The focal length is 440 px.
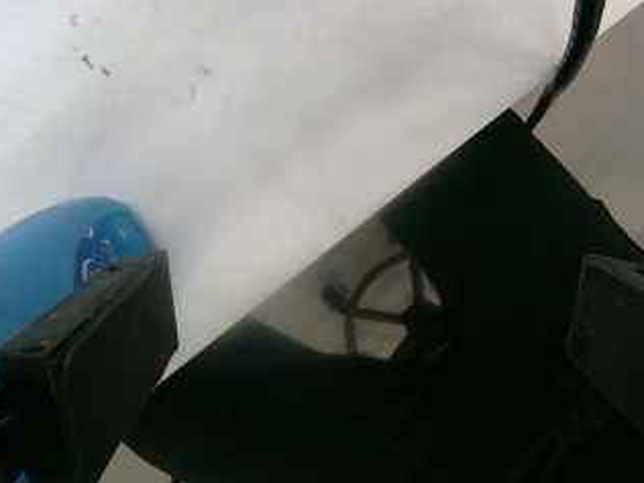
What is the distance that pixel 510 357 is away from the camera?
0.386 meters

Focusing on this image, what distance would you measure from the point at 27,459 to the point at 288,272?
0.575 ft

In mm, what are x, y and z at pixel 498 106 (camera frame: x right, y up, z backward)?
(91, 69, -227)

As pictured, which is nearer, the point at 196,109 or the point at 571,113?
the point at 196,109

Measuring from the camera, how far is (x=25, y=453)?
0.063 meters

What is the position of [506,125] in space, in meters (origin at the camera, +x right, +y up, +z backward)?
(0.145, 0.092, -0.347)

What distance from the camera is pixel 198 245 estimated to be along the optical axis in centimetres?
22.7

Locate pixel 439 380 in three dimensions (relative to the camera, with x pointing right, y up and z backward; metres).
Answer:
(0.109, -0.129, -0.411)

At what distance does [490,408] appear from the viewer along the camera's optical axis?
1.227ft

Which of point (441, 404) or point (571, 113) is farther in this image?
point (571, 113)

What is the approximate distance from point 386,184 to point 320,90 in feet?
0.188

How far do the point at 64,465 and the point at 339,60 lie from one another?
0.197 m

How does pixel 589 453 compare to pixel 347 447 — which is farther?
pixel 347 447

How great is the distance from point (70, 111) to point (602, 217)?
39.0 centimetres

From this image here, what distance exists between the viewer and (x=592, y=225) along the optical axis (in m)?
0.360

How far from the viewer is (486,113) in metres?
0.227

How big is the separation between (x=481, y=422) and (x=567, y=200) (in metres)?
0.198

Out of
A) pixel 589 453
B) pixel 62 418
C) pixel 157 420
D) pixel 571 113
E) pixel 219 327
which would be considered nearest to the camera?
pixel 62 418

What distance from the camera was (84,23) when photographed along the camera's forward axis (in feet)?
0.650

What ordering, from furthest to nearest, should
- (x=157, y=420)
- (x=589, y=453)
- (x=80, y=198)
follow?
(x=157, y=420)
(x=589, y=453)
(x=80, y=198)

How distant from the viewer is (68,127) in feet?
0.682

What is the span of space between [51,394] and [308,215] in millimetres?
176

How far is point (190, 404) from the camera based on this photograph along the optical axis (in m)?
0.382
